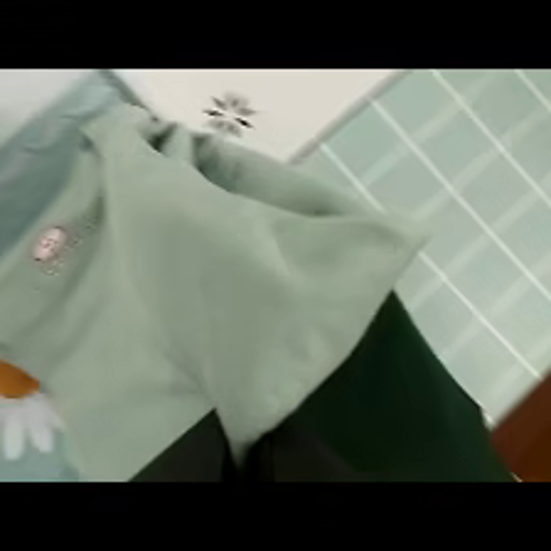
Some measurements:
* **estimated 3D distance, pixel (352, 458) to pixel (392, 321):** 114 millimeters.
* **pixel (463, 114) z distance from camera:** 466 millimeters.
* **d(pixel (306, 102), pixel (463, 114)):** 132 millimeters.
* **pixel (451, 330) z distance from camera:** 455 millimeters.
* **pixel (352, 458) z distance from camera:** 444 millimeters.
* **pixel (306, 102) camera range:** 451 millimeters.
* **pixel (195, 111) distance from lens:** 440 millimeters.
